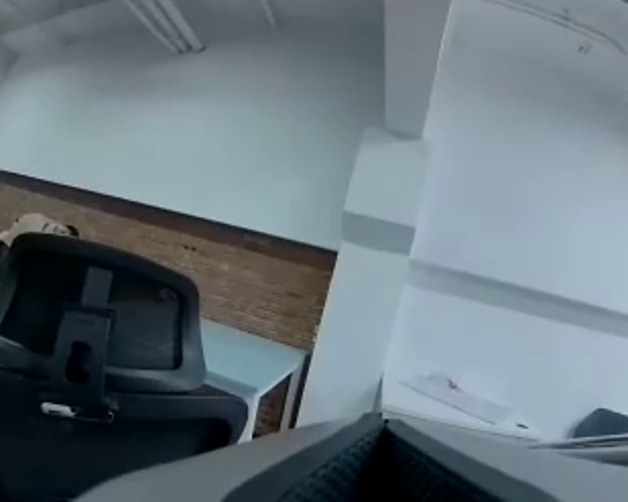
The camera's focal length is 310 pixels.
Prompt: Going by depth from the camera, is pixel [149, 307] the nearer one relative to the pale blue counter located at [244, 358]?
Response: Yes

